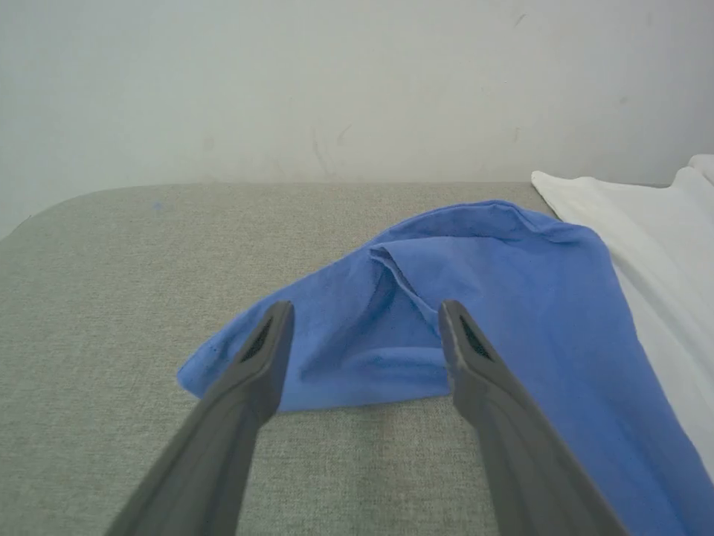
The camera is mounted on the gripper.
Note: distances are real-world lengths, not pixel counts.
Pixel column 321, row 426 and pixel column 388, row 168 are forty-one centimetres apart.
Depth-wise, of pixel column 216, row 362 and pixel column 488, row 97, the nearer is pixel column 216, row 362.
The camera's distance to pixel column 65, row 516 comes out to fifteen centimetres.
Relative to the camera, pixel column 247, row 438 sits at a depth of seven centimetres.
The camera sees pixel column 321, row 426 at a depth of seventeen centimetres.
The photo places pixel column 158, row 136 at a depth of fifty centimetres.
